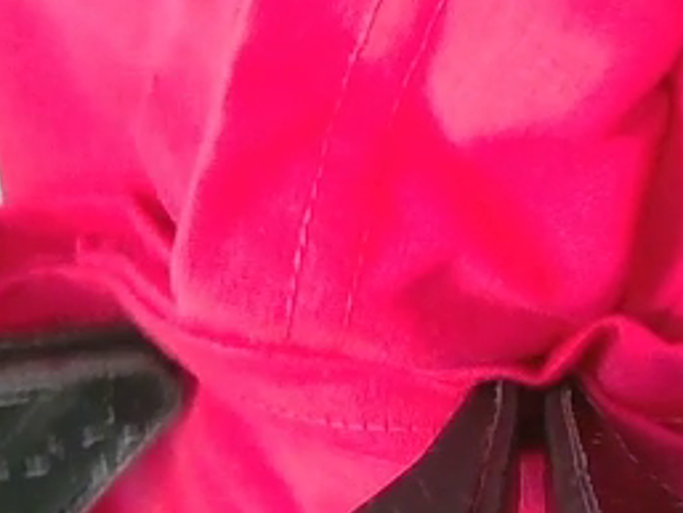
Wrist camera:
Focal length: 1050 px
### Is pixel (498, 415) nearer to the point the photo was taken from than pixel (57, 434)?
Yes.

### Depth reading at pixel (187, 25), in m? No need to be exact. Use a full sentence.
Measured from the camera, pixel (187, 25) is 0.16 m away.

### I'd like the distance from the camera to pixel (434, 453). Give it in m. No need to be exact. Use a full sentence.
In this image, the depth of pixel (434, 453) is roughly 0.11 m.

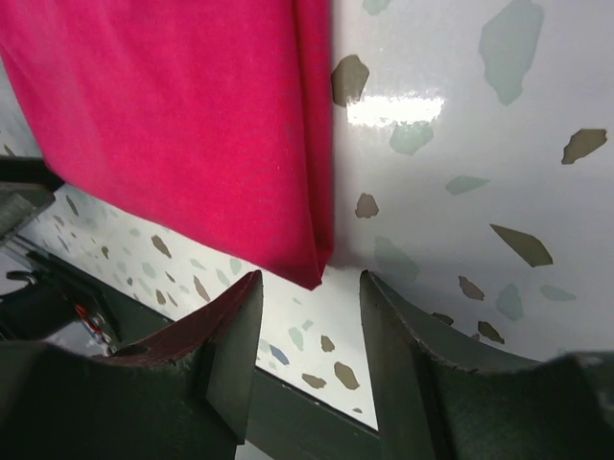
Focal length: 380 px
### Is pixel (98, 162) nearer to the point the photo was taken from than pixel (429, 361)?
No.

### Depth reading at pixel (448, 46), in m? No need to be exact. Use a full sentence.
Measured from the camera, pixel (448, 46) is 0.09 m away.

### I'd like the distance from the camera to pixel (145, 293). Give it in m. No need to be exact. Use a full sentence.
In this image, the depth of pixel (145, 293) is roughly 0.32 m.

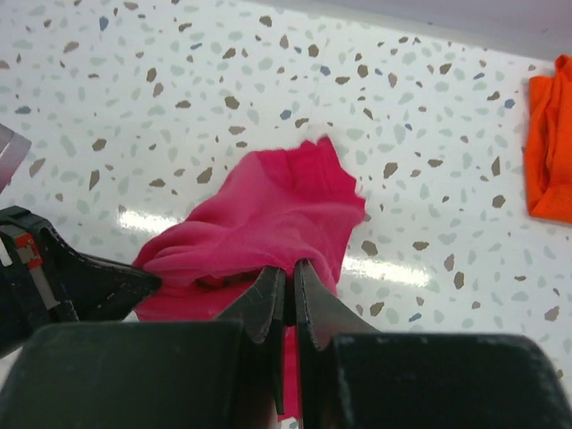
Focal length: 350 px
### Depth reading at pixel (198, 147), in m? No need to be exact. Use a full sentence.
Measured from the camera, pixel (198, 147) is 0.44 m away.

### I'd like the distance from the camera to pixel (500, 86). Give it in m. No need to be exact. Use a full sentence.
In this image, the depth of pixel (500, 86) is roughly 0.46 m.

